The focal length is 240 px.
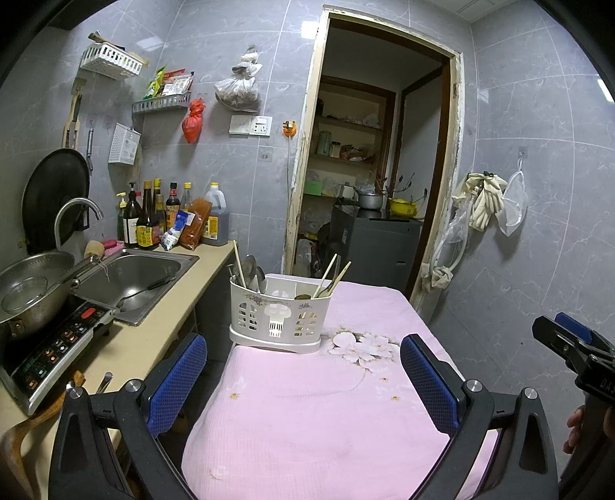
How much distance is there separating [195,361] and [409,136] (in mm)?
2116

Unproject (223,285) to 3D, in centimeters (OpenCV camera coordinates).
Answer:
(-38.1, 8.5, 108.0)

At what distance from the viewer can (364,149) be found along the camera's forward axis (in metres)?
2.062

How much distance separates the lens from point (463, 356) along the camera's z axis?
85.8cm

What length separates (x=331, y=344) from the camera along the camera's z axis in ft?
1.596

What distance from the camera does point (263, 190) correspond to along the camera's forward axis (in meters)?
0.931

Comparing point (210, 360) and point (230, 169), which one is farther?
point (210, 360)

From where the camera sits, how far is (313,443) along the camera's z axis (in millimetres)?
262

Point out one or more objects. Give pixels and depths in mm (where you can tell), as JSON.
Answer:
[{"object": "white holder", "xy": [278, 319], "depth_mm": 415}, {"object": "pink cloth", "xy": [307, 415], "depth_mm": 308}, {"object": "thin metal handle", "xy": [105, 382]}, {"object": "stove", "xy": [50, 354]}, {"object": "counter", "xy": [153, 327], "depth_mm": 416}, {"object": "ladle", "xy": [153, 285], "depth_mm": 588}]

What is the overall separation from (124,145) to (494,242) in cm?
153.6

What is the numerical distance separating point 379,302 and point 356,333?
0.654 feet

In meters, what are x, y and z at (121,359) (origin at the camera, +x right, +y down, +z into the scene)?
(-0.331, 0.165, 0.312)

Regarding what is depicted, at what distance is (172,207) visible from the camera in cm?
86.6

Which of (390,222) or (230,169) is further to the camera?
(390,222)

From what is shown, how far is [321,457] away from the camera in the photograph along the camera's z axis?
24.0 cm

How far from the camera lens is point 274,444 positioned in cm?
25.4

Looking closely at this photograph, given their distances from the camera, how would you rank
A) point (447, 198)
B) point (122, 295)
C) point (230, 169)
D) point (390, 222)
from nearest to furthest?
point (122, 295), point (230, 169), point (447, 198), point (390, 222)

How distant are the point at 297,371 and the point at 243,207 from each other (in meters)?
0.747
